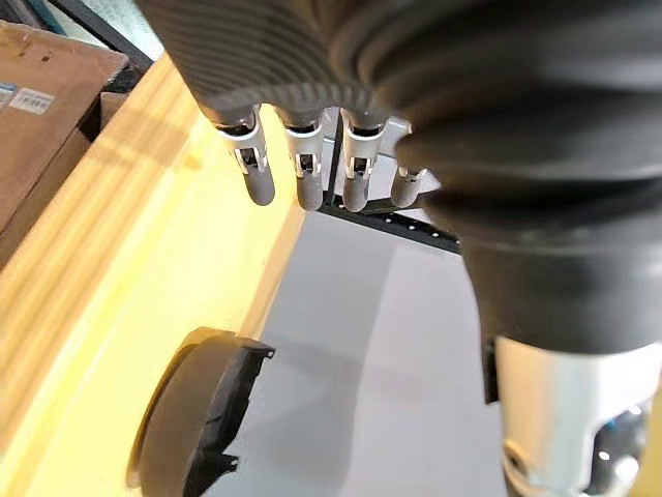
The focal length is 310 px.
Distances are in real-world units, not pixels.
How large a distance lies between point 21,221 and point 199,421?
292 mm

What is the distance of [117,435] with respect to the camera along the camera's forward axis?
217 mm

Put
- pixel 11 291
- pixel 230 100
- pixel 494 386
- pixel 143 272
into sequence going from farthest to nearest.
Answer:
pixel 143 272 → pixel 11 291 → pixel 230 100 → pixel 494 386

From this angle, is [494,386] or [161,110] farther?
[161,110]

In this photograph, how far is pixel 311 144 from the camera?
14.0 cm

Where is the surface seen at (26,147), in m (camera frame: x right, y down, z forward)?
(-0.342, -0.120, 0.337)

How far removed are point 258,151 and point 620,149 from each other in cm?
12.2

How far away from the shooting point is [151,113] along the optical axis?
0.202 metres

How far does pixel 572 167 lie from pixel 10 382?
0.219m

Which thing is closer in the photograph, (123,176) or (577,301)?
(577,301)

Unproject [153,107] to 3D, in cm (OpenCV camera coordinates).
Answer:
(-12.1, -9.8, 20.3)

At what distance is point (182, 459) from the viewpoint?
0.227m

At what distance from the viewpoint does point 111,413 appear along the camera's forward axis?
20.3 cm

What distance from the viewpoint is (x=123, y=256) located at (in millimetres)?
173

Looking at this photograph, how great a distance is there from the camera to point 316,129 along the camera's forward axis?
132mm

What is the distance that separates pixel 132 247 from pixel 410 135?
0.174m

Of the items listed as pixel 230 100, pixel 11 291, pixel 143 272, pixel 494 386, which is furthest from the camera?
pixel 143 272

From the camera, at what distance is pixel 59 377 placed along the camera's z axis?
0.496 feet

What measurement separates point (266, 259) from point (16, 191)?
29.1 centimetres

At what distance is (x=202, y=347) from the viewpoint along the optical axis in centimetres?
27.1

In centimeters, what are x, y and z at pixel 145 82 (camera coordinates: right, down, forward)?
(-13.1, -11.8, 20.9)

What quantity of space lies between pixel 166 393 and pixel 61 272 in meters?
0.134

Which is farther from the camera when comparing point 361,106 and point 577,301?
point 361,106
